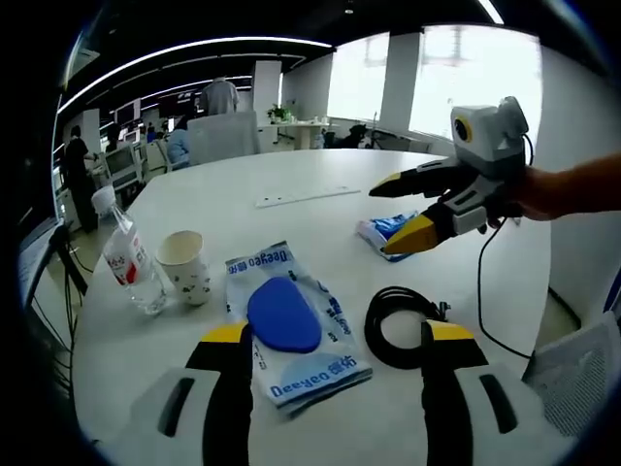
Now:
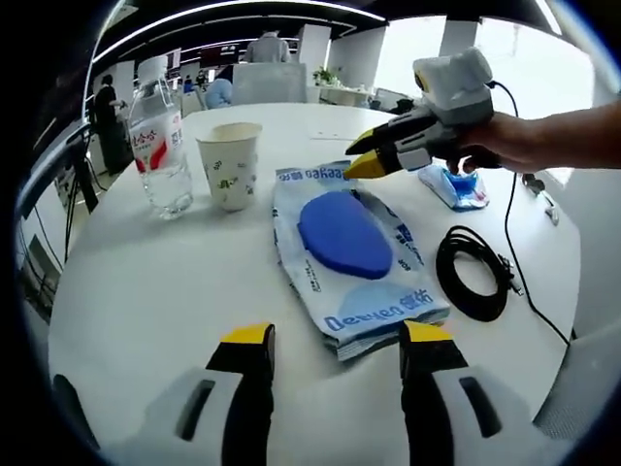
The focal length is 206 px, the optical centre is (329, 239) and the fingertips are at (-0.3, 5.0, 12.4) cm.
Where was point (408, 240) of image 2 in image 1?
[337, 312]
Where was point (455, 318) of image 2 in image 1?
[379, 374]
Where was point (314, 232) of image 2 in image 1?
[259, 321]
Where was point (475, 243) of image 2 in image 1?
[405, 297]
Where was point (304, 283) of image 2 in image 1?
[254, 364]
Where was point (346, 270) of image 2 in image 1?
[284, 349]
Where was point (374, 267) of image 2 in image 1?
[305, 344]
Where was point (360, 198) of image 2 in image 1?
[296, 279]
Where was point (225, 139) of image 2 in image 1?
[177, 261]
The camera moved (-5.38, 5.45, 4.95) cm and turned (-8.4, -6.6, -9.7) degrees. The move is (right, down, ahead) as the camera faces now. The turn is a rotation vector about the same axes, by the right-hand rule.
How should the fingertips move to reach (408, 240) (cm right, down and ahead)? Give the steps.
Match in image 1: (337, 312)
Lens distortion: too large to triangulate
Depth by eye ≈ 19.6 cm
Right of the camera ≈ 7.9 cm
Down from the camera ≈ 0.1 cm
Offset = (right, down, depth) - fingertips = (7.9, 0.1, 19.6) - (-0.3, 5.0, 12.4) = (8.2, -4.9, 7.2) cm
Between the fingers? no
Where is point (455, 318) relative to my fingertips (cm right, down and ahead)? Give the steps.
Match in image 1: (379, 374)
Lens distortion: too large to triangulate
Depth by eye ≈ 14.4 cm
Right of the camera ≈ 10.9 cm
Down from the camera ≈ 6.9 cm
Offset = (right, down, depth) - fingertips = (10.9, 6.9, 14.4) - (-0.3, 5.0, 12.4) = (11.2, 1.9, 2.0) cm
Between the fingers? no
